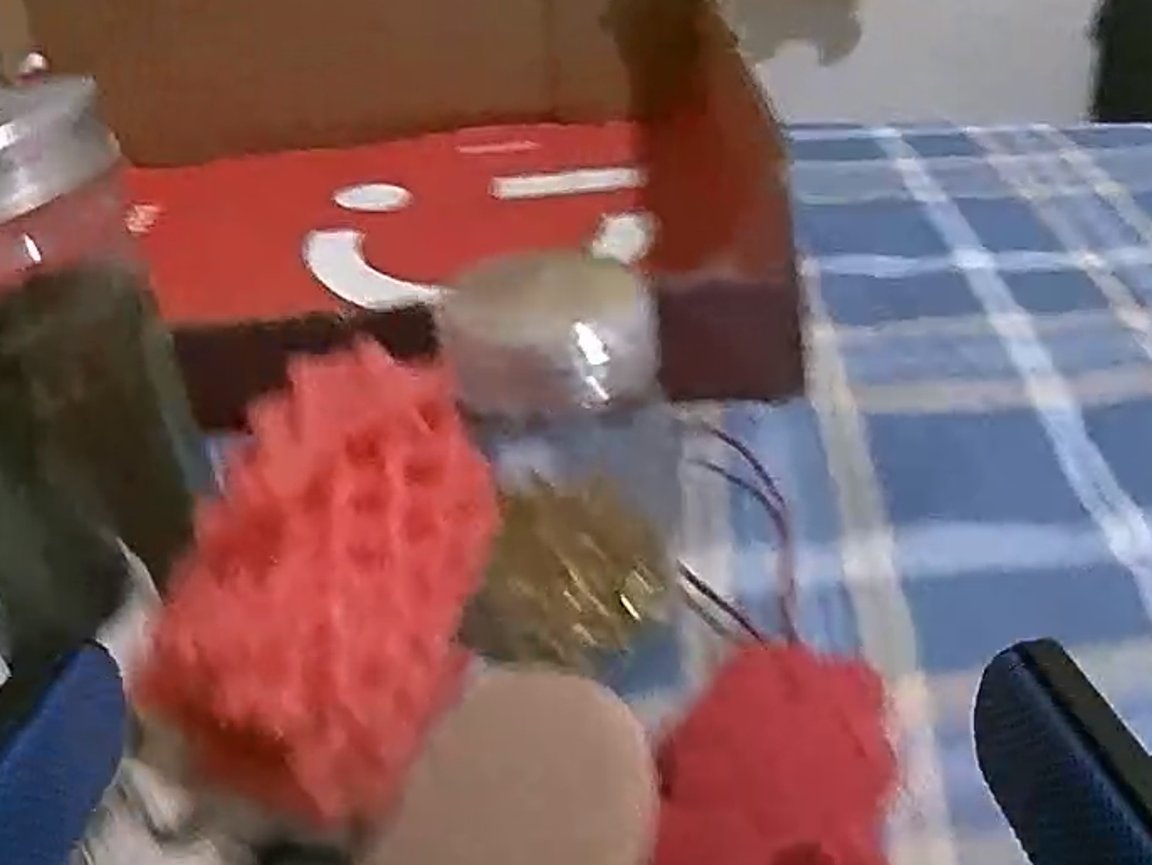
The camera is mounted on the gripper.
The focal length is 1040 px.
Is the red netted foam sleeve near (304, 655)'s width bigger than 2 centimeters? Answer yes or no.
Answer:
yes
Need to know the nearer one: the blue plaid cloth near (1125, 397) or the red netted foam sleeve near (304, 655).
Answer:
red netted foam sleeve
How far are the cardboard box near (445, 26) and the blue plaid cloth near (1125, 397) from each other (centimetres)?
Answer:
35.8
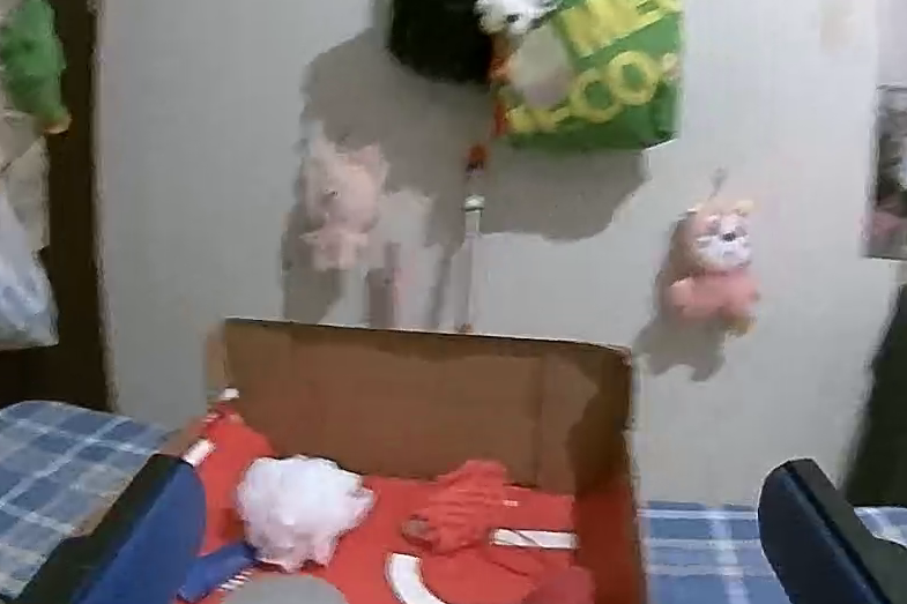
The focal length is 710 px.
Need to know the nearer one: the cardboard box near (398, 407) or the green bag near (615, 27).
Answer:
cardboard box
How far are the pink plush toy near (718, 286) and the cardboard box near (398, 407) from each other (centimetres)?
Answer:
88.1
